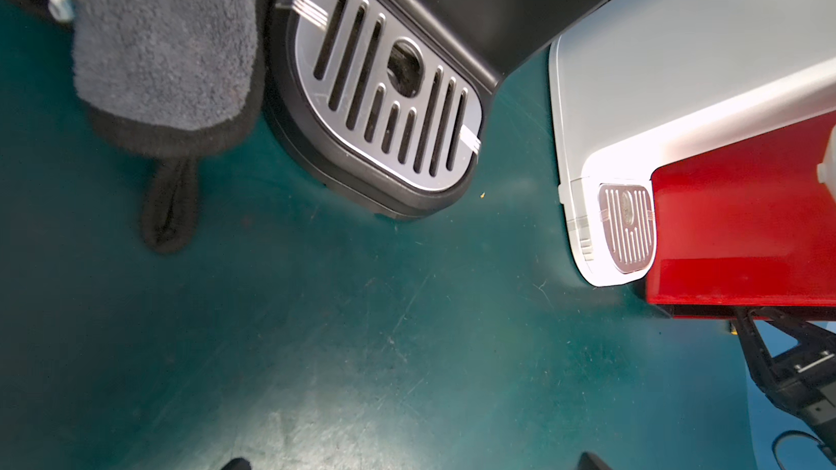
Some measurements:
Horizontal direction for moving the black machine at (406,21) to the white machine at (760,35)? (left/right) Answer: Right.
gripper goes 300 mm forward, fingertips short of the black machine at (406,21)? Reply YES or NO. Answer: NO.
